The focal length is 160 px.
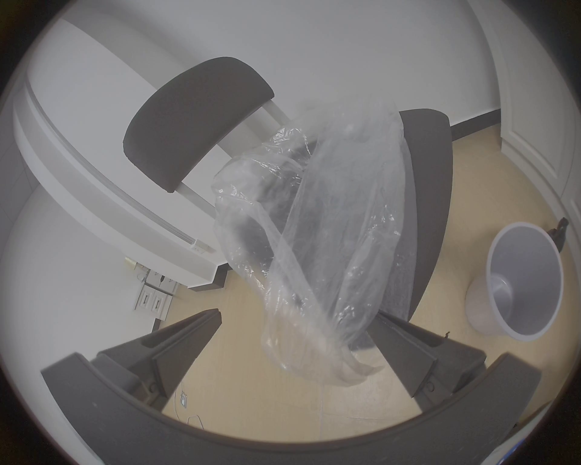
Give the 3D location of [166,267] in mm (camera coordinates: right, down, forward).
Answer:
(-899, 250, 944)

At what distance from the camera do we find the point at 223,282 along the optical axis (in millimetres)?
1111

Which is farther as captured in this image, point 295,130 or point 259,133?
point 259,133

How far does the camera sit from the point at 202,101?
0.26 m

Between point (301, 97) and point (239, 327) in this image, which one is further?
point (239, 327)

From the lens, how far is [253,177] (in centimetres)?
20.9

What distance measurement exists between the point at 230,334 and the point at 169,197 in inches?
31.92

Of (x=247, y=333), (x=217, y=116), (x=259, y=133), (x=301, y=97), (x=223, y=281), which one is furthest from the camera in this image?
(x=223, y=281)

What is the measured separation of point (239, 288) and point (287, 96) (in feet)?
3.51

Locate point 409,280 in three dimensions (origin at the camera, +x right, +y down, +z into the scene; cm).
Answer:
(9.4, 3.7, 10.1)

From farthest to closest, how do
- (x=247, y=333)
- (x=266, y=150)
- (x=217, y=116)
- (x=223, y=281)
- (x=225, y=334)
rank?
1. (x=223, y=281)
2. (x=225, y=334)
3. (x=247, y=333)
4. (x=217, y=116)
5. (x=266, y=150)

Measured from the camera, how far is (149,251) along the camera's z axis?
2.499ft

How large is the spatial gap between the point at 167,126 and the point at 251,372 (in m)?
0.95

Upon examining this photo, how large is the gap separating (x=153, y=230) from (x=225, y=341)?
82.4cm

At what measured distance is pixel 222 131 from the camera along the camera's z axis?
0.30 meters

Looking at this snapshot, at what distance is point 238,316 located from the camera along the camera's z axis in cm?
83.0

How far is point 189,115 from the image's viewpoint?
25.2cm

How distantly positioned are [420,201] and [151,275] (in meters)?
2.53

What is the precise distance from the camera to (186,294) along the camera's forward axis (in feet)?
4.99

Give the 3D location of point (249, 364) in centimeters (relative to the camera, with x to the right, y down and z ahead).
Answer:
(-19.4, 63.4, 60.3)

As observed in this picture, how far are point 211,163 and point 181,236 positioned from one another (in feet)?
1.91

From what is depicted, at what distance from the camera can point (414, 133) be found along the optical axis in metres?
0.17
